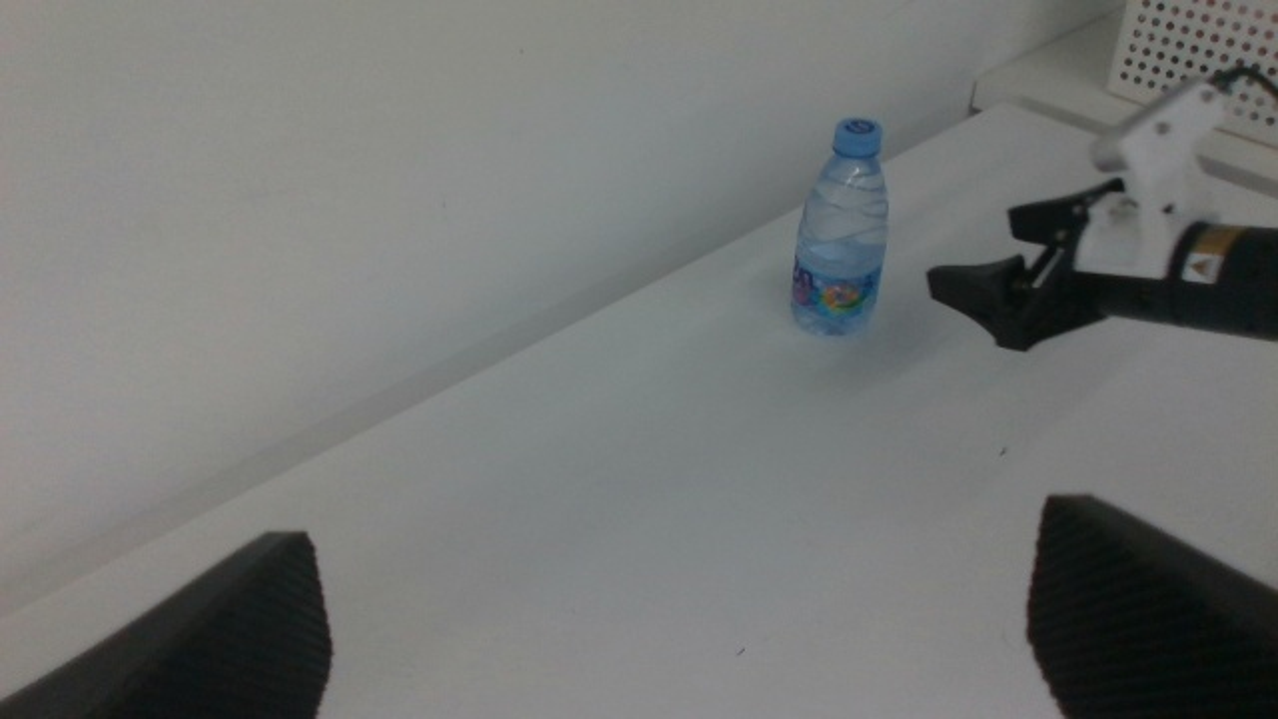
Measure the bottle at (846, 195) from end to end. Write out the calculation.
True size ≈ 16.3 cm
Opposite edges: (830, 333), (855, 119)
Apparent size = √((855 - 830)² + (333 - 119)²) = 215 px
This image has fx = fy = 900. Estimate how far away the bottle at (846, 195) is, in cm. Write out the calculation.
Distance from the camera = focal length × true size / apparent size = 900 × 16.3 / 215 = 68.2 cm
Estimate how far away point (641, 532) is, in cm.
58.0
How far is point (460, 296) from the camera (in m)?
0.716
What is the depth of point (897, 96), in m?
0.952
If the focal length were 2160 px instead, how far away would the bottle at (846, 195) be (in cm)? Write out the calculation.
Distance from the camera = focal length × true size / apparent size = 2160 × 16.3 / 215 = 163.8 cm
